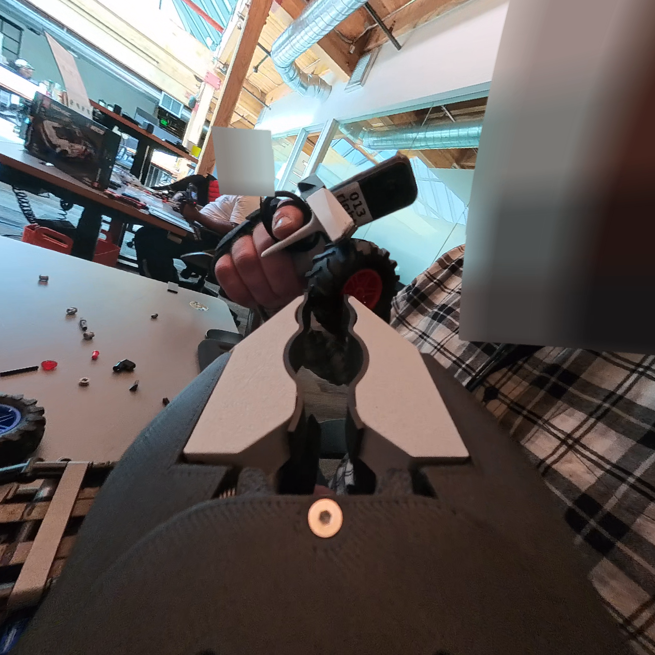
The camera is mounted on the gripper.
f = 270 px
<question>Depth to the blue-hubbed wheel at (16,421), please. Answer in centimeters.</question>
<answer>18.2 cm.</answer>
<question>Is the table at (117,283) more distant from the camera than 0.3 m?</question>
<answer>Yes.</answer>
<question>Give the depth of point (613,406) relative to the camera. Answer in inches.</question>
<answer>7.8 in.</answer>
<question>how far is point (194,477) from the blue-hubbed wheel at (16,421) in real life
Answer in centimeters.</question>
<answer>21.7 cm.</answer>
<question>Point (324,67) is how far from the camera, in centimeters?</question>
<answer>428.0 cm.</answer>
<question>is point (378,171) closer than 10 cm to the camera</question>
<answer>No.</answer>
